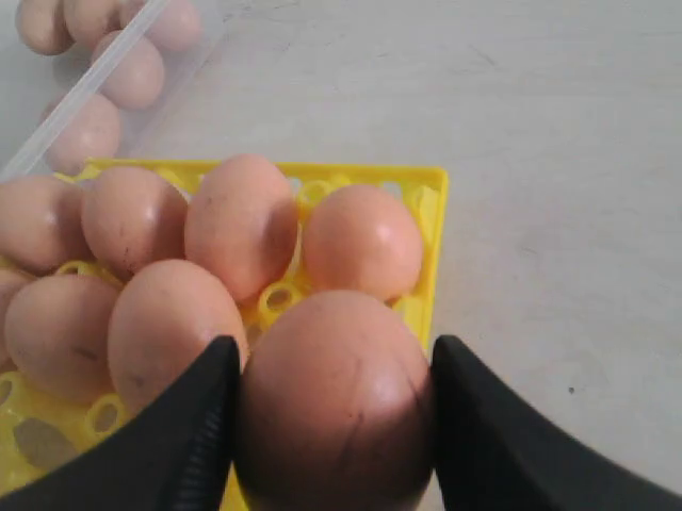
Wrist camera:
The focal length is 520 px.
| the spot at (297, 431) depth from viewpoint | 9.5 cm. |
| the spot at (339, 352) camera distance | 10.0 cm. |
| spatial distance the spot at (664, 290) to the spot at (339, 352) | 16.5 cm. |
| extra camera distance the spot at (370, 246) compared to the spot at (455, 429) | 5.9 cm. |
